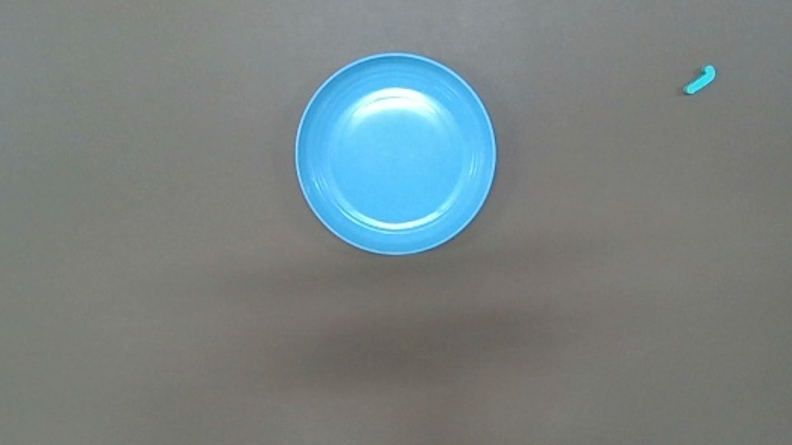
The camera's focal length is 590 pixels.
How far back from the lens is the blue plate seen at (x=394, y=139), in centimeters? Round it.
59cm

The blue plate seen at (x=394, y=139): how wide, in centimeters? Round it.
20cm

